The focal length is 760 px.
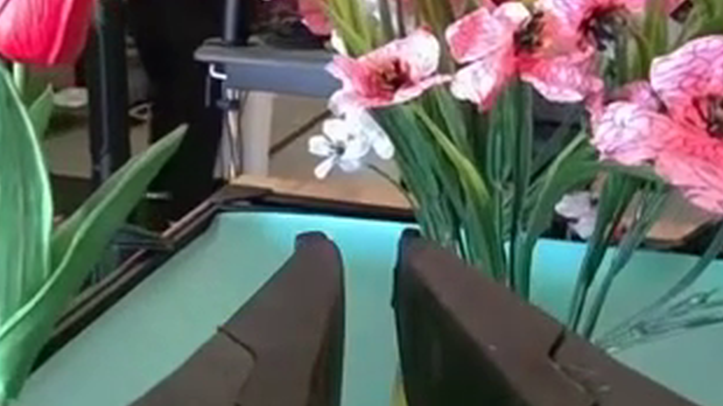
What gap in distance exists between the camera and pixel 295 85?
1171mm

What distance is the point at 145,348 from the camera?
62.1 cm

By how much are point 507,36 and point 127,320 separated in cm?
55.8

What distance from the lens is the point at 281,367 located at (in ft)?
0.223

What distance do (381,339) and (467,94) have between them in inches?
19.71

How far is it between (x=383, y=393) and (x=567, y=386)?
20.87 inches

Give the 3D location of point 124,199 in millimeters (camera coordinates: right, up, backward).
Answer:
(-72, 1, -226)

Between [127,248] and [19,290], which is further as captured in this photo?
[127,248]

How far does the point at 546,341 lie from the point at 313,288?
0.026m

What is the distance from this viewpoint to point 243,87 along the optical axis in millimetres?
1213

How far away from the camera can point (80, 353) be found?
1.993 ft

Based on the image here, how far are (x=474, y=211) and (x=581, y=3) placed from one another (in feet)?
0.318

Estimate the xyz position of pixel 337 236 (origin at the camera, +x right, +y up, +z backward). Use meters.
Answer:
(-0.029, -0.036, -0.841)

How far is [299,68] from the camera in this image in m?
1.158

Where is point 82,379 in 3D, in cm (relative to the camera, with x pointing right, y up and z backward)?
(-21.3, -13.4, -57.4)

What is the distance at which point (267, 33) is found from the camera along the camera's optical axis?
1309 millimetres

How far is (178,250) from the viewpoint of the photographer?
79.9cm

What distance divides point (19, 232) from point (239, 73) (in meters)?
1.023

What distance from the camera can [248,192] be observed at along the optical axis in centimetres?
95.2
